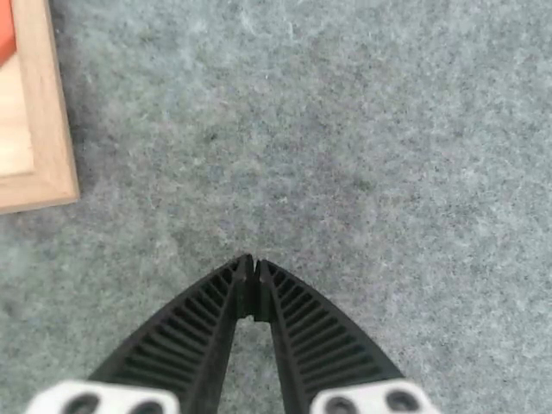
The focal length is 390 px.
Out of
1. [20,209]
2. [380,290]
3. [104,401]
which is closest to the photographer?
[104,401]

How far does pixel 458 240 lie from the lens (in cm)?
17.2

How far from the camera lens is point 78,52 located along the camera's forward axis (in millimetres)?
141

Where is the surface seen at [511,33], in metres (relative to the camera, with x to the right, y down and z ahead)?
(0.114, -0.088, 0.196)

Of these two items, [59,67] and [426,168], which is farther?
[426,168]

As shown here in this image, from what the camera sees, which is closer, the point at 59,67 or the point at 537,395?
the point at 59,67

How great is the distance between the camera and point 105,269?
13.3 centimetres

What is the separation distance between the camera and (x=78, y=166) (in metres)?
0.135

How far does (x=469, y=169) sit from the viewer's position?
0.586 feet

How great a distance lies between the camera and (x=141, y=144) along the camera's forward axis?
5.57 inches

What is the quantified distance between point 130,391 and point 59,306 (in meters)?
0.072

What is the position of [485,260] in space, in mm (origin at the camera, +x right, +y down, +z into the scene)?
(90, 24, 174)

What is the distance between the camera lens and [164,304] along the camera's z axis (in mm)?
136

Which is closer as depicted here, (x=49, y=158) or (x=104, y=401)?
(x=104, y=401)

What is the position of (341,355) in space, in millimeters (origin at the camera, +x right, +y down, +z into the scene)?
(13, 33, 88)

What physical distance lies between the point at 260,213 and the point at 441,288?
0.084 m

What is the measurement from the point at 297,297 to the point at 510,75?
161mm

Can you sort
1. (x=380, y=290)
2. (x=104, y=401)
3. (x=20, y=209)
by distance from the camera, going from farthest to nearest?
(x=380, y=290) > (x=20, y=209) > (x=104, y=401)

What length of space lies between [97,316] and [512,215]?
17.9cm

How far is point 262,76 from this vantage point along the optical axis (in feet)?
0.517

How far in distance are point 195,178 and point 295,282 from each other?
5.7 centimetres

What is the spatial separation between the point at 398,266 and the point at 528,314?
68mm

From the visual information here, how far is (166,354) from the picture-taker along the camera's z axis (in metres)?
0.086
